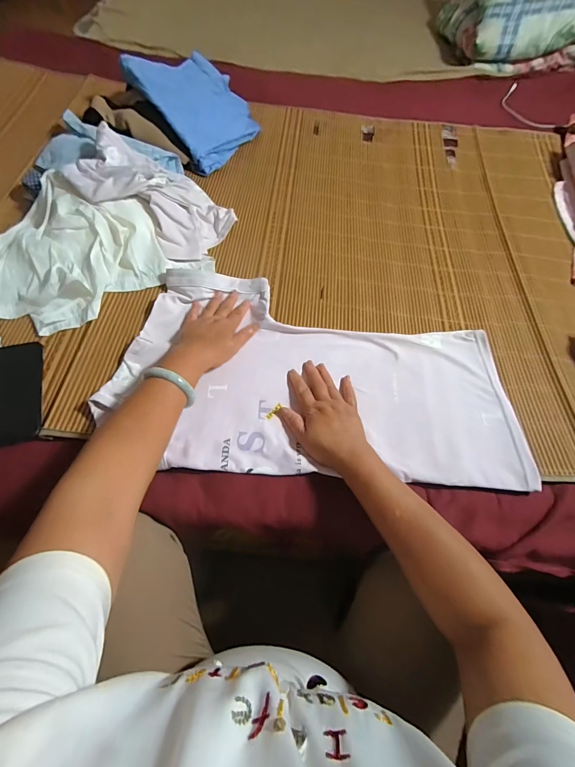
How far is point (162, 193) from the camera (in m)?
0.587
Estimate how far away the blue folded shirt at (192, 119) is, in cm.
81.5
